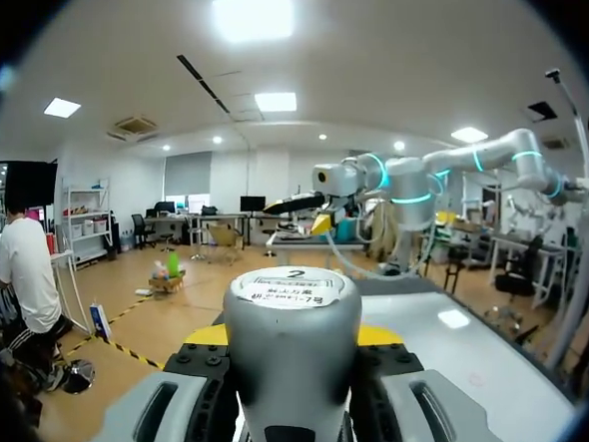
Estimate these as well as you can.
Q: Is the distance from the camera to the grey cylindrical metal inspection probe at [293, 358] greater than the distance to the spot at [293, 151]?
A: no
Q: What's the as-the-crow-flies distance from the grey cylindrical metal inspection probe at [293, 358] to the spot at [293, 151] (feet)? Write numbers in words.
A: seventeen feet
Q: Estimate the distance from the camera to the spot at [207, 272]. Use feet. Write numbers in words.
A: ten feet
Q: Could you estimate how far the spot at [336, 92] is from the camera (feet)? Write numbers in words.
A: eight feet
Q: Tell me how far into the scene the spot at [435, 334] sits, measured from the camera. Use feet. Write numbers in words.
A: one foot
